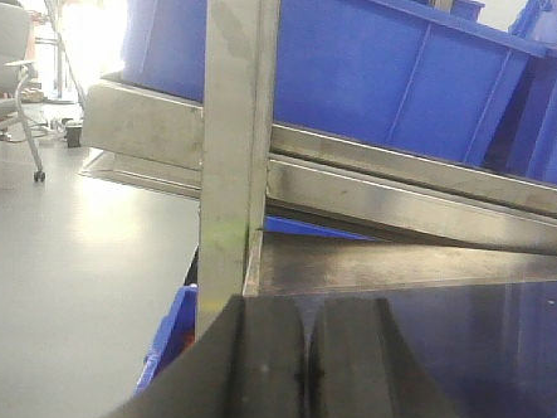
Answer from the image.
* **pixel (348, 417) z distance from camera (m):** 0.08
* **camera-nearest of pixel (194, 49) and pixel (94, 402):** pixel (194, 49)
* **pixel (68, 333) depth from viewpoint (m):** 1.71
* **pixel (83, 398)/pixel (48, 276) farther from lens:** pixel (48, 276)
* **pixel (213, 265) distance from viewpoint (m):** 0.62
